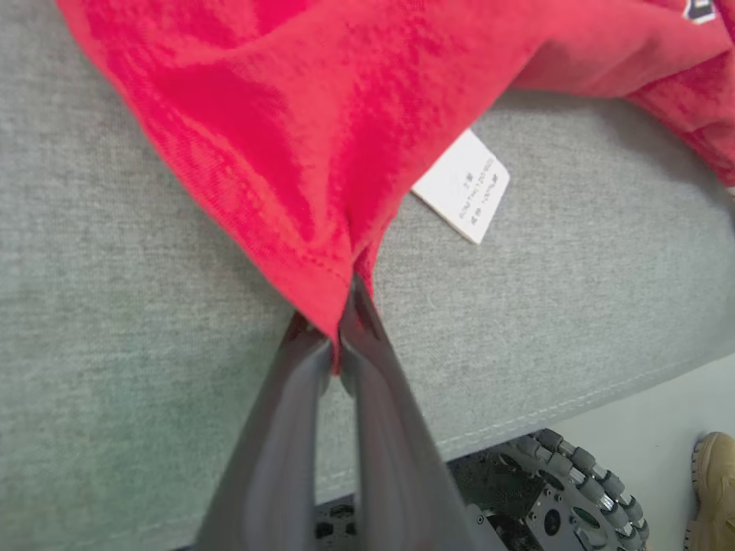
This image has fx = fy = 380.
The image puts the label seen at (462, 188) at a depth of 116 mm.
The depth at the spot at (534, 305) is 137 mm.
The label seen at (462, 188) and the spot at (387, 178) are 31 mm apart.
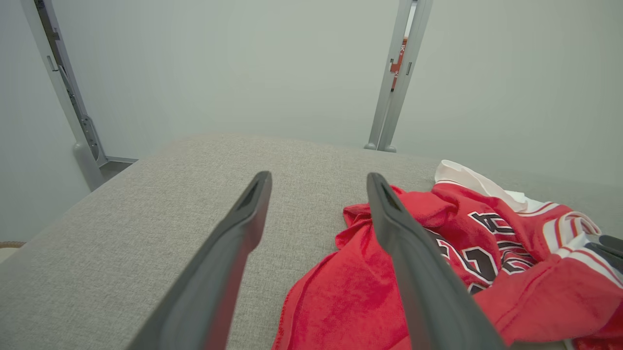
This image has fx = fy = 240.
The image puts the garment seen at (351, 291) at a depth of 187 mm.
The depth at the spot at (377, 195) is 89 mm.
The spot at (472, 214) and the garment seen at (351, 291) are 149 mm apart.
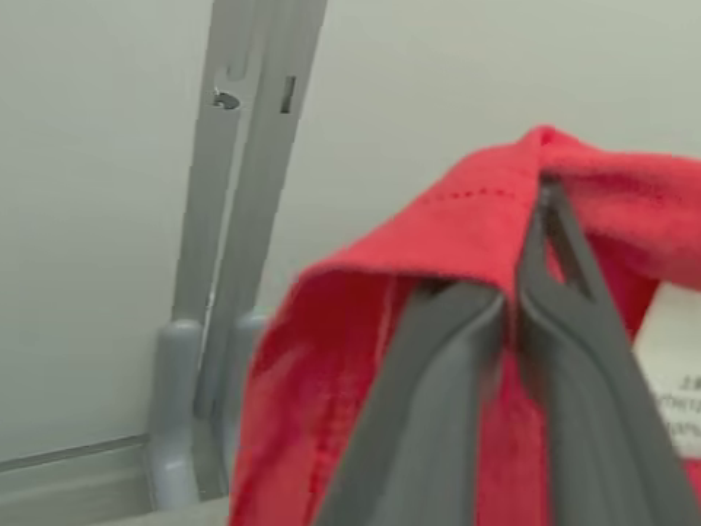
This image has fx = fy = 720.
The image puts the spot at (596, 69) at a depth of 643 mm.
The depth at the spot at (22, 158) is 543 mm.
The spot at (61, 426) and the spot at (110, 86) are 356 mm apart.
